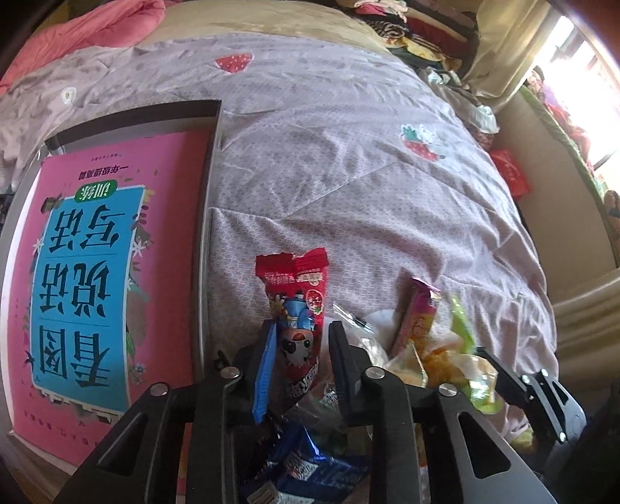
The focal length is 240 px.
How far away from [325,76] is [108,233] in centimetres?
32.8

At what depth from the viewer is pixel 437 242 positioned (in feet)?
0.589

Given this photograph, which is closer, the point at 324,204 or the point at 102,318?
the point at 102,318

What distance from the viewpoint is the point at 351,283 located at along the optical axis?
0.154 metres

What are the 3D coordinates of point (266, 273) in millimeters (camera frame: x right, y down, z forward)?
(-20, 4, 120)

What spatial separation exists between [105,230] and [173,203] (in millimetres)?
60

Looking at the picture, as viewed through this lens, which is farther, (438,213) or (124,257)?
(438,213)

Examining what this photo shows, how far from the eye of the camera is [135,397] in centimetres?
10.3

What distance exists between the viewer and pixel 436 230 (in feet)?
0.602

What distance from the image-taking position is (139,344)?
115mm

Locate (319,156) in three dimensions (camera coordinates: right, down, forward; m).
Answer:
(0.012, -0.095, 0.193)

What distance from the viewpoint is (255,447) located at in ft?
0.337

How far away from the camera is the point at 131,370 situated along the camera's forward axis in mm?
109

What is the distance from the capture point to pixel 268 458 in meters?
0.081

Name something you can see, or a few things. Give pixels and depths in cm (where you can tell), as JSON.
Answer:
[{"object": "red snack packet", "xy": [298, 306], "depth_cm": 11.6}, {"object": "pink bar", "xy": [419, 317], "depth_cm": 14.9}, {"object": "grey tray", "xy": [207, 216]}]

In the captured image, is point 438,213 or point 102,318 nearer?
point 102,318

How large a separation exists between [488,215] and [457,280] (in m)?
0.108

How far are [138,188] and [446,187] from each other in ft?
0.955
